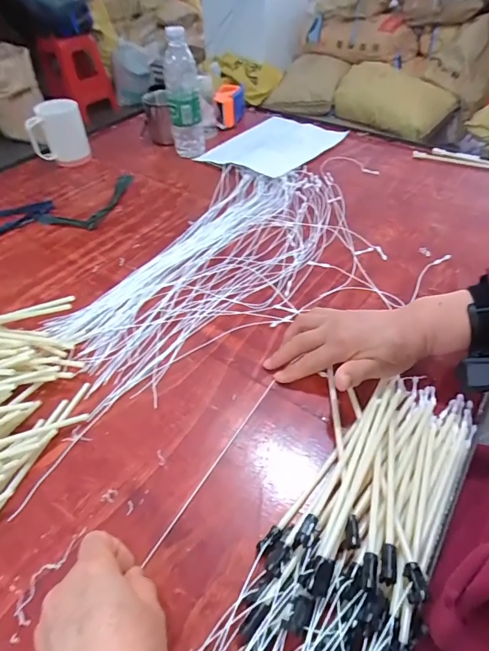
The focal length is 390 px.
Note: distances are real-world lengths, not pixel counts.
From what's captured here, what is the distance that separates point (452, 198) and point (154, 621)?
2.373ft

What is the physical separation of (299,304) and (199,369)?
162 millimetres

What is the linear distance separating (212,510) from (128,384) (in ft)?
0.538

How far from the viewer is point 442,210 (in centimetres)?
64.4

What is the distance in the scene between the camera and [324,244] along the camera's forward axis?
0.593m

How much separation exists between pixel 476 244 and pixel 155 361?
1.644 ft

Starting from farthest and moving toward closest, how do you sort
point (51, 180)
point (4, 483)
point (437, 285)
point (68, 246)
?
point (51, 180) > point (68, 246) > point (437, 285) > point (4, 483)

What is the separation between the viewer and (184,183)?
73.3 centimetres

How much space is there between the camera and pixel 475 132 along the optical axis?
2026mm

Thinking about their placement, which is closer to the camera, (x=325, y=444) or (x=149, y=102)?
(x=325, y=444)

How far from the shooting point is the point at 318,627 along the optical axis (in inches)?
10.63

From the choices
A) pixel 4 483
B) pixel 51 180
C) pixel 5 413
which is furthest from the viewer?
pixel 51 180

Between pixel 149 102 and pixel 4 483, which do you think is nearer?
pixel 4 483

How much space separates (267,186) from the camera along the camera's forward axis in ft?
2.315

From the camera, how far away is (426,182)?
2.355ft

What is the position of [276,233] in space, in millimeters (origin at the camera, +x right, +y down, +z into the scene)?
(51, -144, 607)

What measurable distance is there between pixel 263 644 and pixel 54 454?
0.244m

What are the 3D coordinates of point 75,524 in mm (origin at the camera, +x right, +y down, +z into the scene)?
(-145, 171, 329)

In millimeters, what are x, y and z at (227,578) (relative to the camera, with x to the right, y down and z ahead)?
(-13, 199, 303)

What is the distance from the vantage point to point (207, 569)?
30.8cm

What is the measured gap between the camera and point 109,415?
398 millimetres

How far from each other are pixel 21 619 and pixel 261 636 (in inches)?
6.99

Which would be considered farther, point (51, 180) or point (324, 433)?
point (51, 180)
